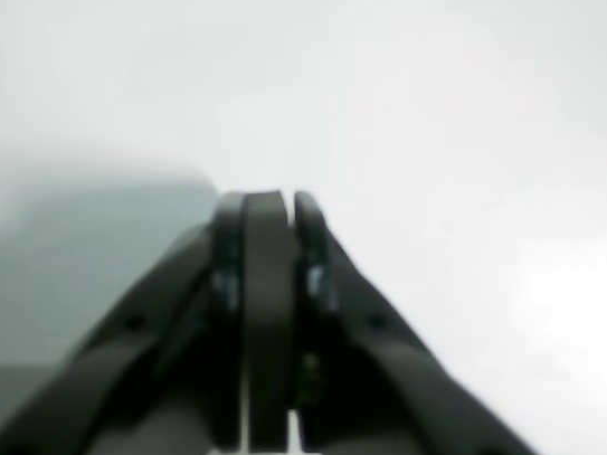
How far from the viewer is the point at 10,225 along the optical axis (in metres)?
0.136

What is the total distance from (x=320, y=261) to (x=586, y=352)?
9.0 cm

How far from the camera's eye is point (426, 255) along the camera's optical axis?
0.487 feet

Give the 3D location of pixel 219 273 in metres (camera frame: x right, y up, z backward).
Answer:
(-0.013, -0.007, -0.095)

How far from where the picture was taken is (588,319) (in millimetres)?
153

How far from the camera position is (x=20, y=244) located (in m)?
0.137

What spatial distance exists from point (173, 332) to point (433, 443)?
0.038 metres

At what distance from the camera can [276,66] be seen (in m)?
0.143

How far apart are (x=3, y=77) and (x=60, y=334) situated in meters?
0.061

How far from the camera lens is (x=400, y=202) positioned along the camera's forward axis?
148mm

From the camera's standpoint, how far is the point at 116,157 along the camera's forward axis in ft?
0.458

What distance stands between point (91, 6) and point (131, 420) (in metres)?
0.103

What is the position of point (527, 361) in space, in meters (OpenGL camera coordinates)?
(0.054, -0.033, -0.151)

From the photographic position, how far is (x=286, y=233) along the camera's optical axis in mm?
103

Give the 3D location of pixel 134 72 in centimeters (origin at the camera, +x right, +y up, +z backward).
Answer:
(-4.0, 3.6, -14.0)

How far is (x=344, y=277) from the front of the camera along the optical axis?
97 mm

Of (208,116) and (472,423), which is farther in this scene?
(208,116)

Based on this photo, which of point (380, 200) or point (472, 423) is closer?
point (472, 423)

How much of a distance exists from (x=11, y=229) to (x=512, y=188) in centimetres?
11.9

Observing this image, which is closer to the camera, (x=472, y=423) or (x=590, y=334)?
(x=472, y=423)

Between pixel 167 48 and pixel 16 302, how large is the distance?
6.9 centimetres
